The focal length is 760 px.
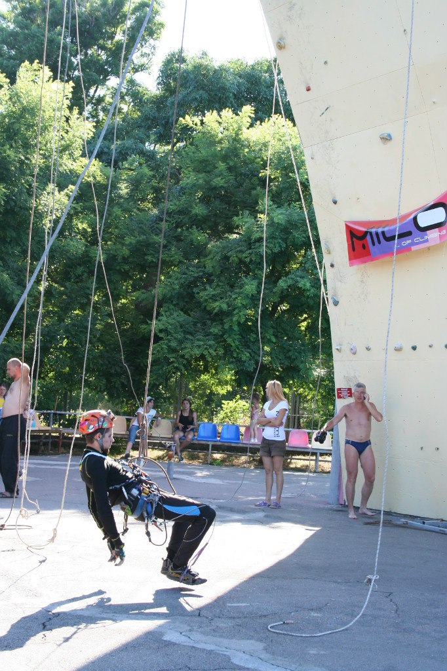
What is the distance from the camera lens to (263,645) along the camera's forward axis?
4762 millimetres

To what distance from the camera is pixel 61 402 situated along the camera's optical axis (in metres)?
25.6

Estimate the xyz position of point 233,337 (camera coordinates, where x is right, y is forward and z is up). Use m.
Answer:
(0.28, 20.69, -0.04)

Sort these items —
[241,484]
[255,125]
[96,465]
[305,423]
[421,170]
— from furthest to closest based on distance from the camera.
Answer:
1. [305,423]
2. [255,125]
3. [241,484]
4. [421,170]
5. [96,465]

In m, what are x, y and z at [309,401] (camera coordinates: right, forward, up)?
(3.33, 29.33, -2.55)

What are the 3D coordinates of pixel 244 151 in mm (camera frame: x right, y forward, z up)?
(612, 22484, 5466)

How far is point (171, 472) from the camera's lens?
47.3ft

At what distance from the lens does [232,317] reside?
67.6 feet

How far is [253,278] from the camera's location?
20969 millimetres

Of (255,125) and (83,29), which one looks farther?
(83,29)

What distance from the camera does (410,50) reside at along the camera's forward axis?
9.73m

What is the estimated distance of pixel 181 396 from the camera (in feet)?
77.5

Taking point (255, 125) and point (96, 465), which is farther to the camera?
point (255, 125)

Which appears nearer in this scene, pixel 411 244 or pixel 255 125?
pixel 411 244

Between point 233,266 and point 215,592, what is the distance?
1600 cm

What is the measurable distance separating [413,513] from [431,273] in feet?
11.2

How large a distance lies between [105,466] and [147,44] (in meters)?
31.4

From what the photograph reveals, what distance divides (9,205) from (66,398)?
7624mm

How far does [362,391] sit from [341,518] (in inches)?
71.4

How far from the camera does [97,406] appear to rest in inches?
1153

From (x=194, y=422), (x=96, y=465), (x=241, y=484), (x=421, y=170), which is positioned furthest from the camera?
(x=194, y=422)

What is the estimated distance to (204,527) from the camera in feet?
20.7

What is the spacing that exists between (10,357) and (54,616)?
15.5 meters
